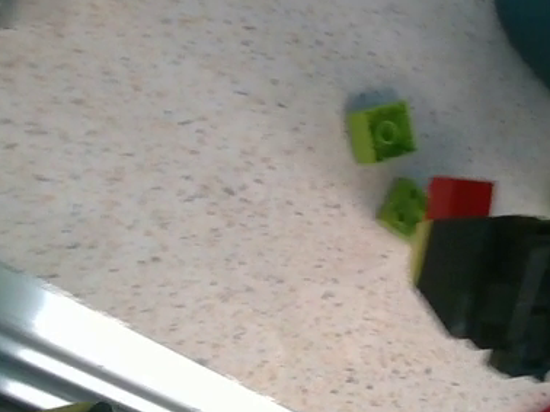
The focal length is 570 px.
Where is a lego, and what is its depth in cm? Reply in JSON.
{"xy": [381, 133], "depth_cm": 33.3}
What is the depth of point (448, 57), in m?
0.372
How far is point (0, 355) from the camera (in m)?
0.262
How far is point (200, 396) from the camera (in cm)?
30.9
